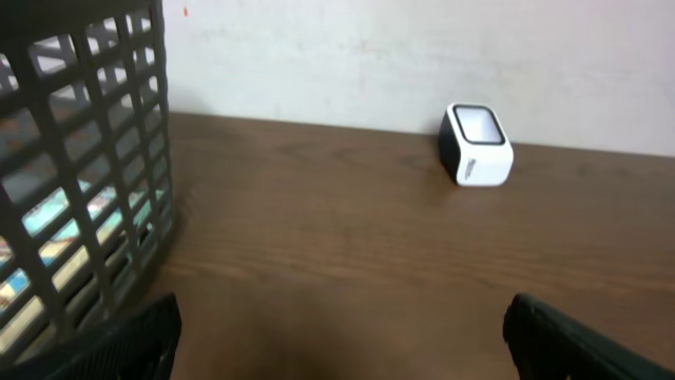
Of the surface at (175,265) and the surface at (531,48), the surface at (531,48) is higher.
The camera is 11.8 inches above the table.
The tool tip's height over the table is 8.4 inches.
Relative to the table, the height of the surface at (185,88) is 1.8 inches.
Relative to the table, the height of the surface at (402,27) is 7.0 inches.
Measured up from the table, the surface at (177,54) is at 4.0 inches.
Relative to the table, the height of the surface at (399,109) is 1.7 inches.
